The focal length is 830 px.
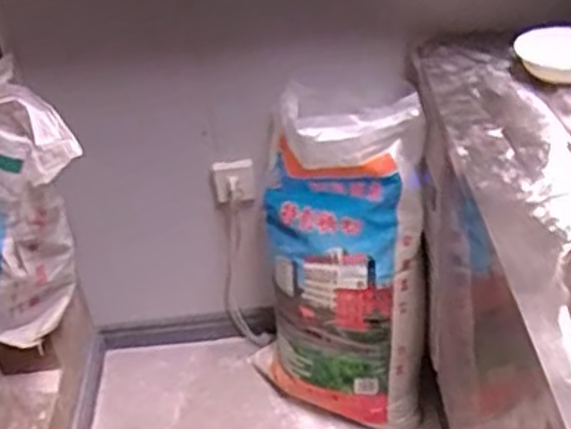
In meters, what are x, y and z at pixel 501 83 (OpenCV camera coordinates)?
(0.386, -0.236, 1.491)

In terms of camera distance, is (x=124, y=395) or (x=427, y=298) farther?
(x=124, y=395)

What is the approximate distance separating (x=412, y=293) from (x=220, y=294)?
1.810 ft

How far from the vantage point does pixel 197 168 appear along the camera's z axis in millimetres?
1860

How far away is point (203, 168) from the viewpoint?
185.9cm

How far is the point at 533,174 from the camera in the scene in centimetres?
124.0

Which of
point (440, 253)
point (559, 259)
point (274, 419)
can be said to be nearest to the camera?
point (559, 259)

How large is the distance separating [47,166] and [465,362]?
0.940m

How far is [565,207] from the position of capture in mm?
1166

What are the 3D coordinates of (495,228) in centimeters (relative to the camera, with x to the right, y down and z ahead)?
(29.1, 1.9, 114.5)

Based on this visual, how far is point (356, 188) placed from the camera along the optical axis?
5.228 ft

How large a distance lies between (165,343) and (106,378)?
174 millimetres

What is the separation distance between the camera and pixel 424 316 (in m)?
1.743

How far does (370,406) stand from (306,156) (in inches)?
23.18

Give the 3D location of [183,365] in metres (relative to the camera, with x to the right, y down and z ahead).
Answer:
(-0.258, 0.380, 2.087)

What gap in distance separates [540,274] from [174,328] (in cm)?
128.6

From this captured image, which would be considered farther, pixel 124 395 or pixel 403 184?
pixel 124 395

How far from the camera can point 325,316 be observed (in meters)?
1.777

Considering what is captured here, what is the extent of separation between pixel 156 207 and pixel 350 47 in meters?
0.595

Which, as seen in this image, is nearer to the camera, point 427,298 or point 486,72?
point 486,72

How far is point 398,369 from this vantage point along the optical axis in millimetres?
1782

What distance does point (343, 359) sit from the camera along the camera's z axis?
1.765 m

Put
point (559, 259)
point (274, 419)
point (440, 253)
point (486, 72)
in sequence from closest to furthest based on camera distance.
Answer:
point (559, 259) → point (486, 72) → point (440, 253) → point (274, 419)
